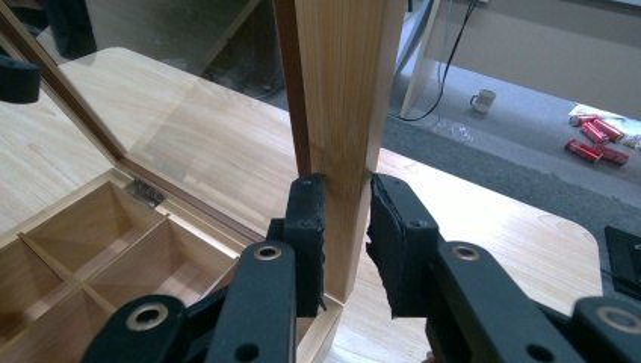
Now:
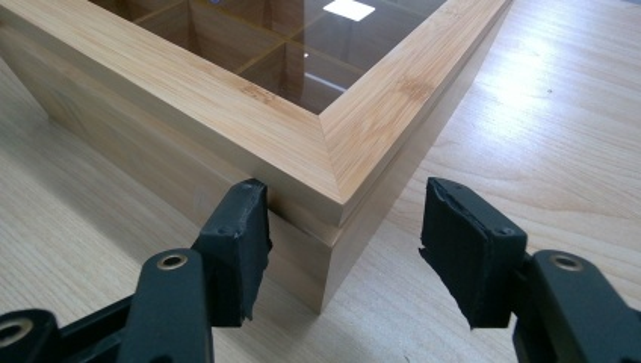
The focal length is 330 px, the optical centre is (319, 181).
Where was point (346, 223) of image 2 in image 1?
out of view
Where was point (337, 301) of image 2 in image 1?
out of view
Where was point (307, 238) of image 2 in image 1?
out of view
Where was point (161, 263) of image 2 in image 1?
on the gripper
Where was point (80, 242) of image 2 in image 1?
out of view
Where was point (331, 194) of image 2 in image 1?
out of view
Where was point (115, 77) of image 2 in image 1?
out of view
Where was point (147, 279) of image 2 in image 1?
on the gripper
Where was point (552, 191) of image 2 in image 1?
out of view
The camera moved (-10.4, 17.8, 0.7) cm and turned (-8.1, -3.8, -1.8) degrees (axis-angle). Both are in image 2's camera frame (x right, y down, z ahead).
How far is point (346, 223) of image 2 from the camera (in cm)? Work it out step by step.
Match in image 1: out of view, so can't triangulate
Estimated depth: about 8.8 cm
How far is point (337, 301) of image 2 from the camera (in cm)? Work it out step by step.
Match in image 1: out of view, so can't triangulate
Estimated depth: about 16.1 cm
